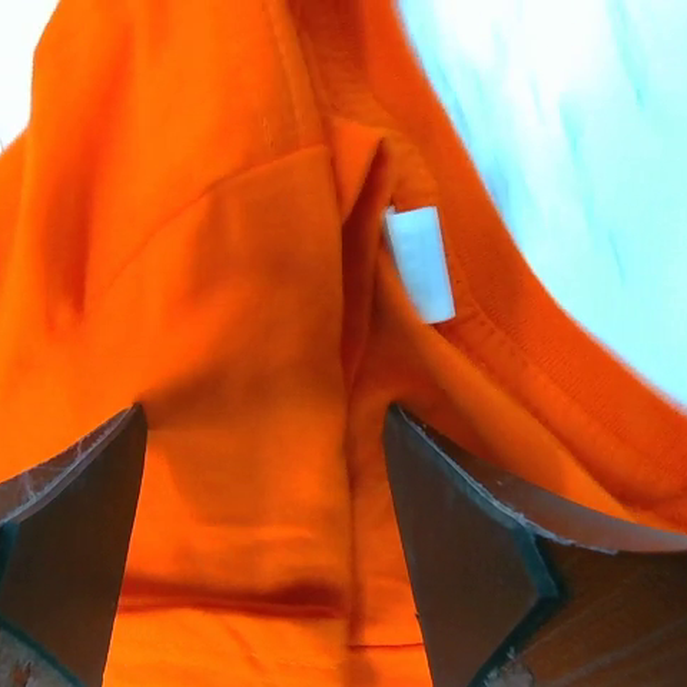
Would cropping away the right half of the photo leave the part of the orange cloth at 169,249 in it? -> yes
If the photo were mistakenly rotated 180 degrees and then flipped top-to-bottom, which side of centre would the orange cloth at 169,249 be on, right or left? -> right
